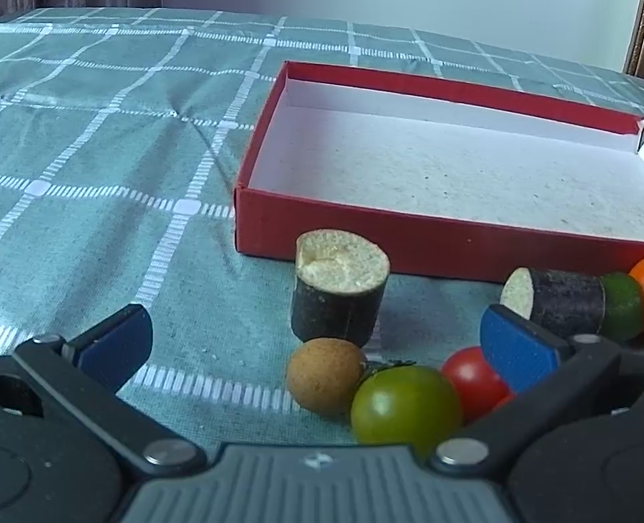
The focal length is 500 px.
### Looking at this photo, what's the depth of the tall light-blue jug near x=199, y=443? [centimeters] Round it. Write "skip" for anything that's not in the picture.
skip

### Where in the image do you see the cloth, and how far from the camera (in centimeters)? Write "skip" for anything that's not in the picture.
x=30, y=138, 28 cm

